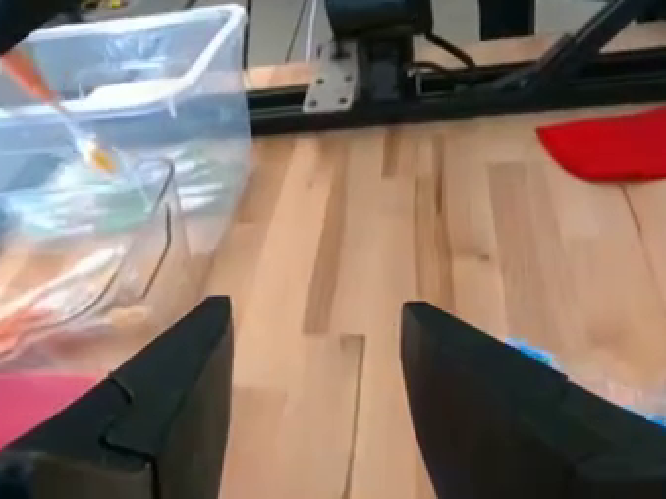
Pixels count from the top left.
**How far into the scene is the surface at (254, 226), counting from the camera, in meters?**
about 0.527 meters

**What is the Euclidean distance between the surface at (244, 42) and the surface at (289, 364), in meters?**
about 0.292 meters

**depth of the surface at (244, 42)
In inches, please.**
about 21.3 inches

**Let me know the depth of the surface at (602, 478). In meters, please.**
about 0.059 meters

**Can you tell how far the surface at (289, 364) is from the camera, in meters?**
about 0.406 meters

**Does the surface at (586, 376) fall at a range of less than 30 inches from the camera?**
yep

